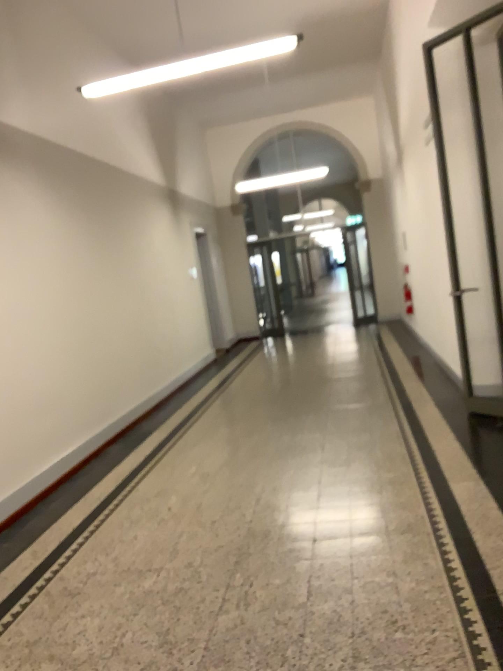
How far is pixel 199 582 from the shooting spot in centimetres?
281

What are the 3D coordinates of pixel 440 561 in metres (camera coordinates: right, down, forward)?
(0.88, 1.07, 2.66)

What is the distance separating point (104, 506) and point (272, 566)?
5.31 feet

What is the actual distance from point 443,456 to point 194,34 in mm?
3274

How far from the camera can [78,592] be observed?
2.90 metres

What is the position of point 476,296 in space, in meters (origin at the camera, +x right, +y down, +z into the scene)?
(1.80, -0.30, 4.56)

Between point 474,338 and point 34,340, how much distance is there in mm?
3626

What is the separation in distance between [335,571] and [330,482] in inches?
43.2

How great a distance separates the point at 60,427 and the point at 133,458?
68 cm

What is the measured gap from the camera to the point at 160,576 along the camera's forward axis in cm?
292

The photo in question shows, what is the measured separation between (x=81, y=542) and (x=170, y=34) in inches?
129

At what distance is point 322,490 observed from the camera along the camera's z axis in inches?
145

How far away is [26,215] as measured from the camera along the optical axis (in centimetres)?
477

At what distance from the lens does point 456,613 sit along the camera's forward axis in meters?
2.28

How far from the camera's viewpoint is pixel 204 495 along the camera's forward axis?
3.92 meters

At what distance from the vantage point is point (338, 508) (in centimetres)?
338

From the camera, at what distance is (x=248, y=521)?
11.2ft

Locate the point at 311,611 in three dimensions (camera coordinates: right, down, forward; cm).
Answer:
(26, 119, 244)
